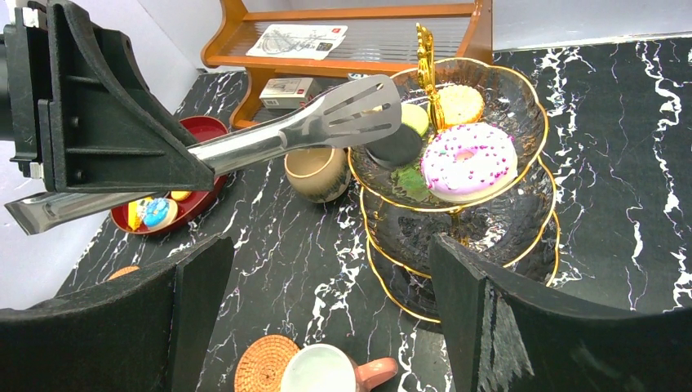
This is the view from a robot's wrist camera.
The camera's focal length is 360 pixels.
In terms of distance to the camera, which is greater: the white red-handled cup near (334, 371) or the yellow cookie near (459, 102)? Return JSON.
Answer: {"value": "white red-handled cup"}
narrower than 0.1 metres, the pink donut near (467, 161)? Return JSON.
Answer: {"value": true}
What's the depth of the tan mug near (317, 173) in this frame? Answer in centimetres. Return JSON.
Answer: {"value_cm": 52.0}
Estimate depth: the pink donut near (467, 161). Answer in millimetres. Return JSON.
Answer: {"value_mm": 248}
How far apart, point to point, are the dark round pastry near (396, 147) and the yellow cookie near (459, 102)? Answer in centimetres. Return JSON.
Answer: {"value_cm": 7.4}
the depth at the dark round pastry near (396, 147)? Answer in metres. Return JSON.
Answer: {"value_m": 0.291}
